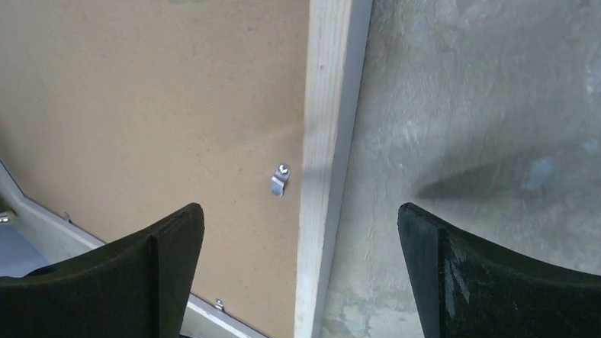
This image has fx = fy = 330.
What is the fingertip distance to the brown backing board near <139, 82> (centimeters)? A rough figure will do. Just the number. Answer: 13
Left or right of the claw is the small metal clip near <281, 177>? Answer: left
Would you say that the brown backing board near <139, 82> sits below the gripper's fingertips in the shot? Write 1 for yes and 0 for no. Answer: 0
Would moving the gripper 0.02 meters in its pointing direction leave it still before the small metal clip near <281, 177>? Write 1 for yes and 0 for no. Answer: 1
